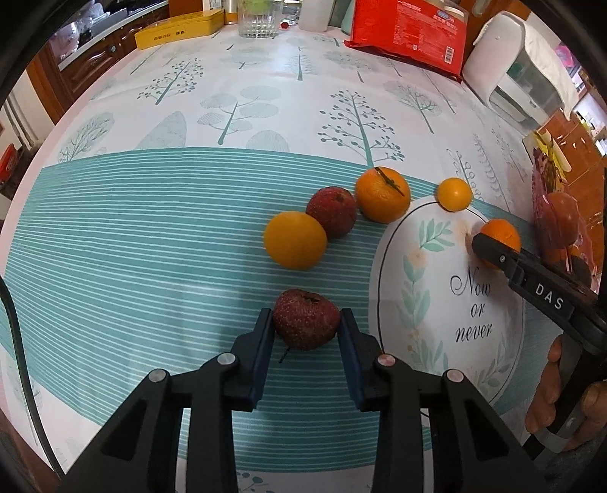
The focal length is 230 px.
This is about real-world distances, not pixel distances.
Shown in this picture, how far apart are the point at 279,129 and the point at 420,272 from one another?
0.536 feet

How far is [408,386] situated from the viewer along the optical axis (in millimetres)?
61

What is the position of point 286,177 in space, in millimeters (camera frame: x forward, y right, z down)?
(164, -11, -58)

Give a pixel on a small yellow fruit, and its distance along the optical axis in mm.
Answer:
(455, 194), 158 mm

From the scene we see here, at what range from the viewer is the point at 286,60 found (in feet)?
0.770

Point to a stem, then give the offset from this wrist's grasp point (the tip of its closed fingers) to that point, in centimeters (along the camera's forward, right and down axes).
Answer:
[393,182], offset (0.4, 5.8, -8.2)

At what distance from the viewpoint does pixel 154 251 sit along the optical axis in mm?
132

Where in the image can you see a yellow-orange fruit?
(294, 241)

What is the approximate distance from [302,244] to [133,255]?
115mm

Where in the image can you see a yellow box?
(182, 29)

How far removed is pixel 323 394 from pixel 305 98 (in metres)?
0.261

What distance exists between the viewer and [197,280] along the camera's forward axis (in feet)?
0.430

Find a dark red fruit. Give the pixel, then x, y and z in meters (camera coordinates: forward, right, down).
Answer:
(306, 318), at (0.102, 0.002, 0.028)

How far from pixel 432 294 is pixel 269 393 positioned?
12.9 cm

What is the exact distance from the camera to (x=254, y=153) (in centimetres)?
16.8

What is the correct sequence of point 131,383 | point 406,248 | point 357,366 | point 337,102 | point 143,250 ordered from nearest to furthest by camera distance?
point 357,366 < point 131,383 < point 143,250 < point 406,248 < point 337,102

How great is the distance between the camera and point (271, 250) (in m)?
0.122

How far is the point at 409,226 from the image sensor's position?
0.545 feet

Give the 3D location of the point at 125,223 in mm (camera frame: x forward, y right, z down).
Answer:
(134, -130, -24)

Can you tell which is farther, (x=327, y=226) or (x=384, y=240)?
(x=384, y=240)

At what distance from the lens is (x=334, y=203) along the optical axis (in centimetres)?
13.1
